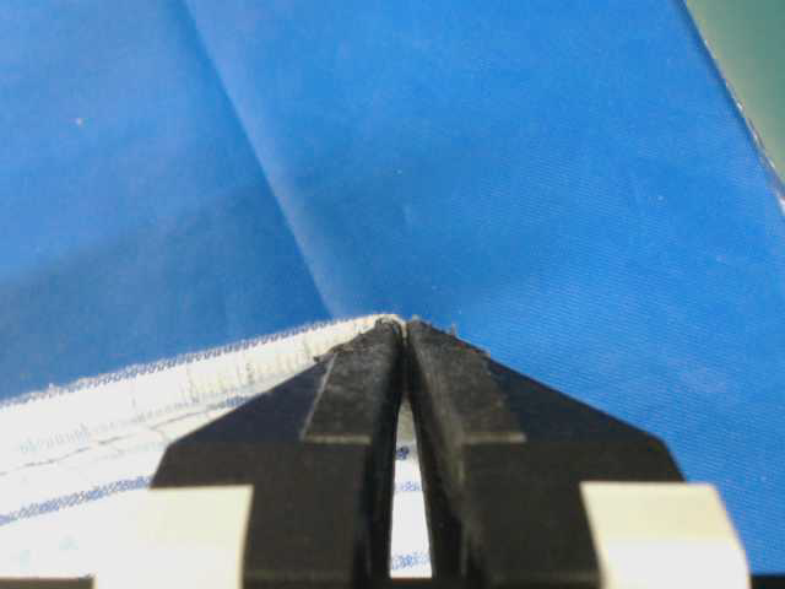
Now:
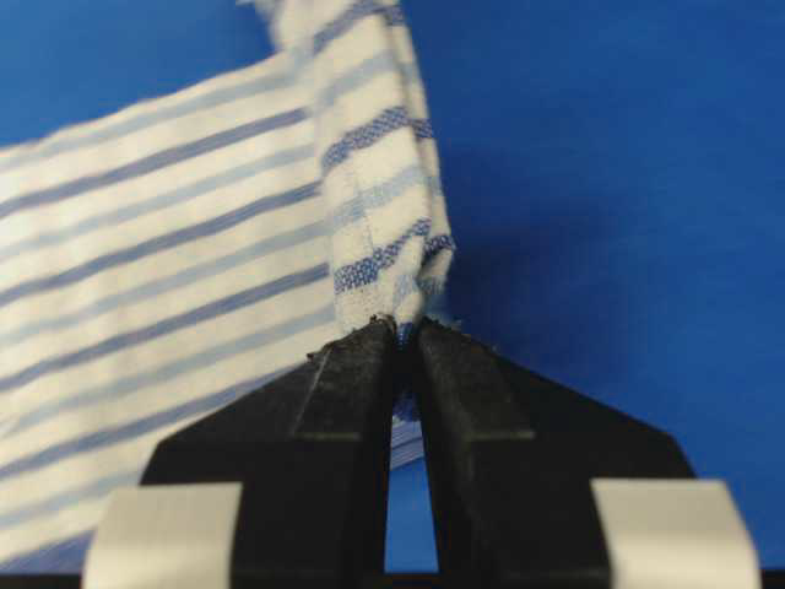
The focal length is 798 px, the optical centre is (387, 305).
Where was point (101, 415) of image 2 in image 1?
out of view
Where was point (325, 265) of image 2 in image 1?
hidden
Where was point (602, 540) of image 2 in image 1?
on the gripper
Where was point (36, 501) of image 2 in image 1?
out of view
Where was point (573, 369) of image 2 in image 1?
hidden
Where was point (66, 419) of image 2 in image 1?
out of view
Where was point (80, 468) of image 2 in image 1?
out of view
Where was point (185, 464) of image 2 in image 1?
on the gripper
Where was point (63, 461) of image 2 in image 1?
out of view
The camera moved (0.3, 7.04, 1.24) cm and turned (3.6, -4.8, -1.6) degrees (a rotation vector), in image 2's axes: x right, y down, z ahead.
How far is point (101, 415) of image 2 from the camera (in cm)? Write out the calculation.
In image 1: out of view, so can't triangulate
Depth by eye ≈ 23.3 cm
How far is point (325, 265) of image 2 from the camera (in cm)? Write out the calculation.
In image 1: hidden, so can't triangulate
Depth by eye ≈ 24.6 cm
